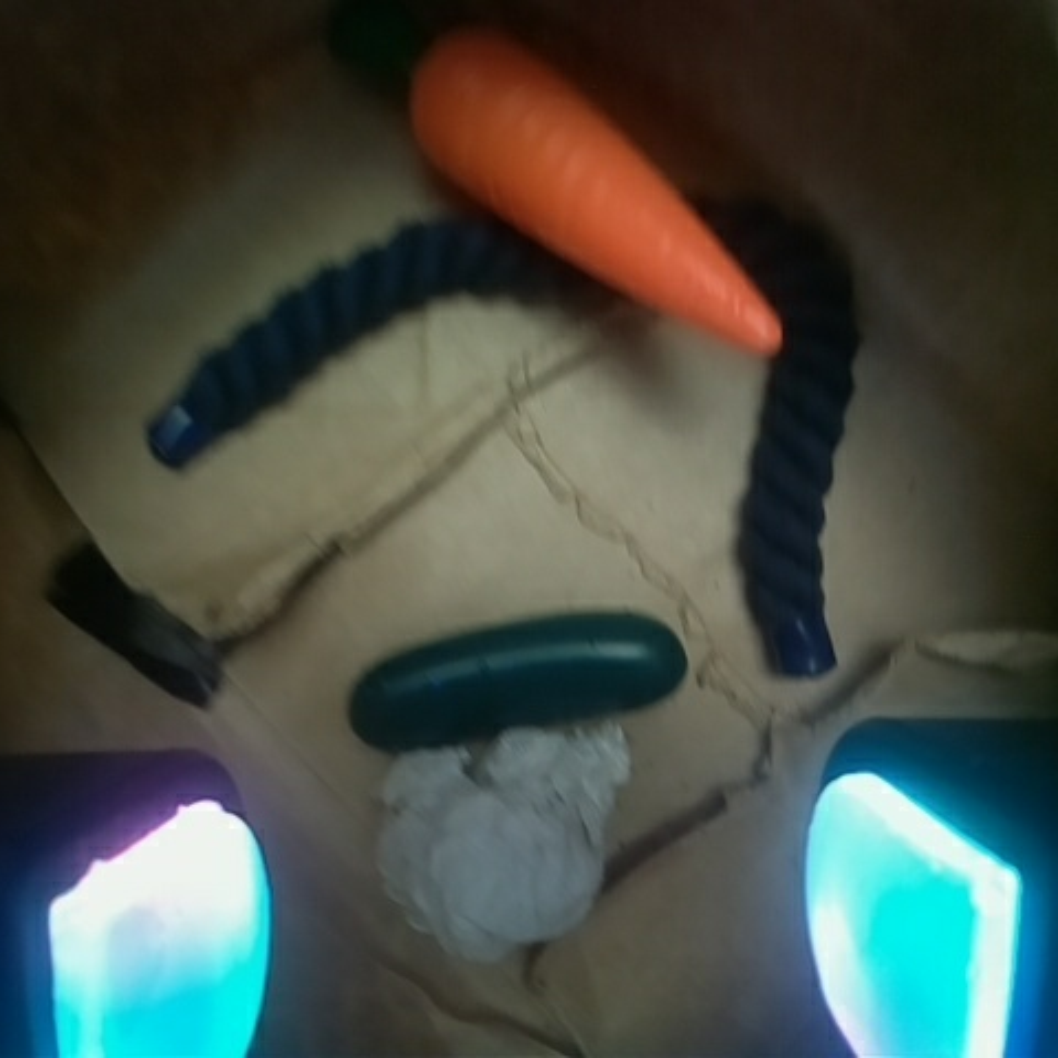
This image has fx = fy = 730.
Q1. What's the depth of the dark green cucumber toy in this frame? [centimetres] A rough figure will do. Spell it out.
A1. fifteen centimetres

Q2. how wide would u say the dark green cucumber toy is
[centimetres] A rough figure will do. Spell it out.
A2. two centimetres

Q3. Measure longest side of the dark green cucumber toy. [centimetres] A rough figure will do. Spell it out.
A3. seven centimetres

